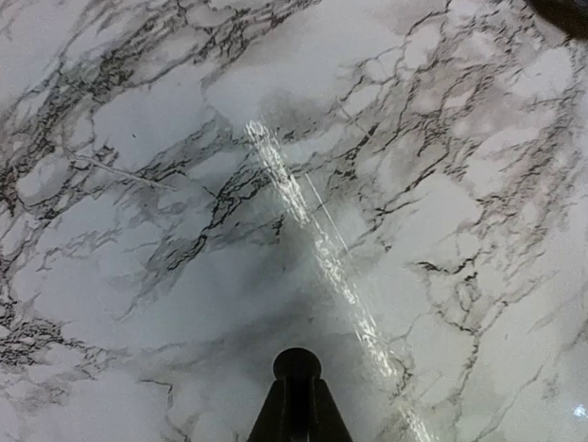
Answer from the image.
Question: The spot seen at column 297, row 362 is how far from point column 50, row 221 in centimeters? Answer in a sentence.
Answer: It comes to 13.1 cm.

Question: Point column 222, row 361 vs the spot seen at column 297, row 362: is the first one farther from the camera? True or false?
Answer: true

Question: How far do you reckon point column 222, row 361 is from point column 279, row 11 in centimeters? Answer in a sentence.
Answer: I get 16.0 cm.

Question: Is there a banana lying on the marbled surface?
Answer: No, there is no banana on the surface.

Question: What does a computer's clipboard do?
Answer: It temporarily holds copied or cut data so it can be pasted elsewhere.

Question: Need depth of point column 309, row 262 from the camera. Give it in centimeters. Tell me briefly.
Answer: Approximately 12.2 cm.

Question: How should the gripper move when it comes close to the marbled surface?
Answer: It should come down slowly and gently so it doesn't scratch the surface.

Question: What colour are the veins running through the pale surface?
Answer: The veins are dark grey.

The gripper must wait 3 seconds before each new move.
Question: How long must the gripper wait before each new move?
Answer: It must wait 3 seconds.

